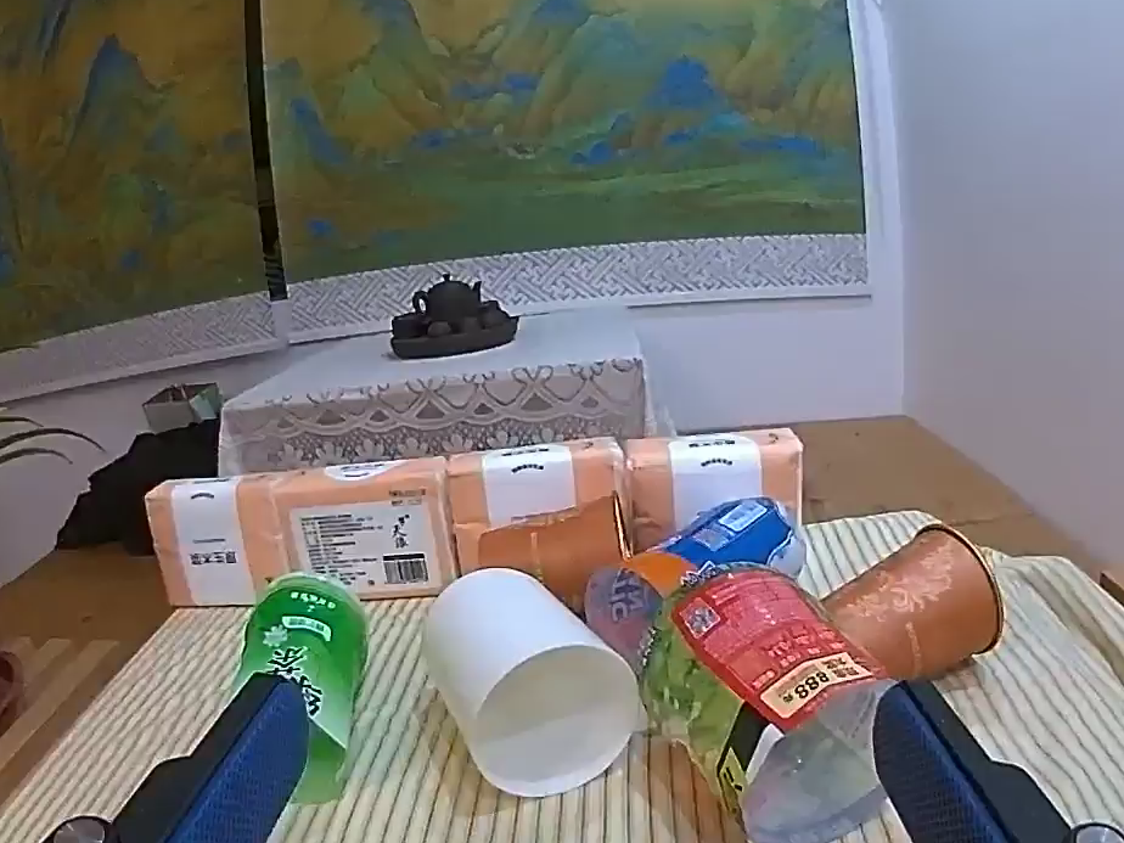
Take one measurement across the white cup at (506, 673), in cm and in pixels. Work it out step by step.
Actual size ≈ 11.0 cm
Edges: (432, 607), (608, 766)
Size in pixels = √((608 − 432)² + (766 − 607)²) = 237 px
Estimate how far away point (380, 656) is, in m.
0.423
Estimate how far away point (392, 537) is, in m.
0.476
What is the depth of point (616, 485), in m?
0.478
